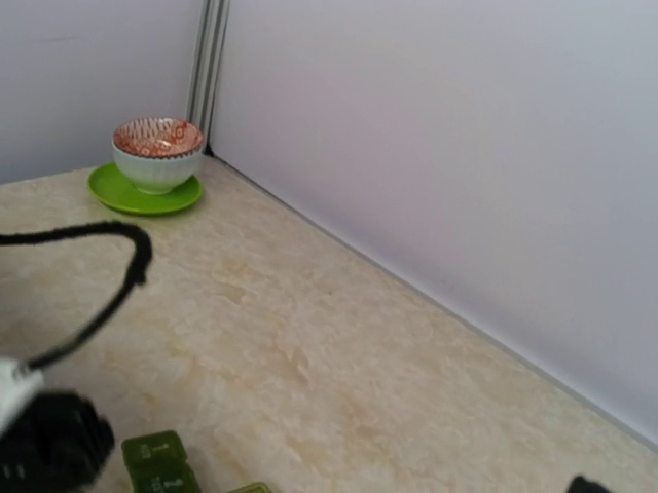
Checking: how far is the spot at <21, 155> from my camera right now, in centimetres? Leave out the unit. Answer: 67.0
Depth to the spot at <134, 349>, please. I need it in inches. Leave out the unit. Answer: 17.4
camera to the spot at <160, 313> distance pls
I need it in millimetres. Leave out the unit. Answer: 492
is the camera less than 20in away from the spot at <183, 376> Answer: Yes
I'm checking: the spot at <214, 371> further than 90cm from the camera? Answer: No
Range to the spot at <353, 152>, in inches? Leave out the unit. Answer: 27.0
